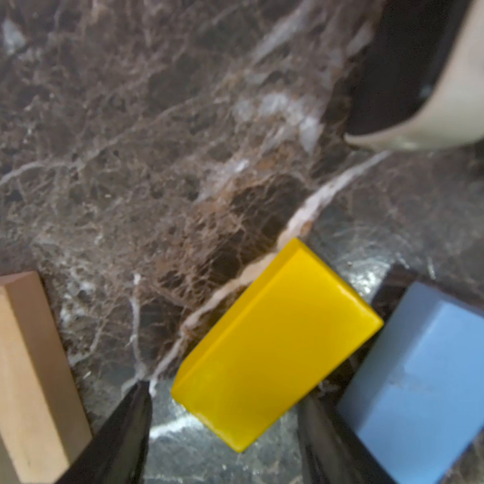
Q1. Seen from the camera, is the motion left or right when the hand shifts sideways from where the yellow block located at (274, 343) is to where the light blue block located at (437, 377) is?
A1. Right

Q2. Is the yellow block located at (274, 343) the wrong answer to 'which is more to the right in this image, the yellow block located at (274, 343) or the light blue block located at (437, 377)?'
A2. Yes

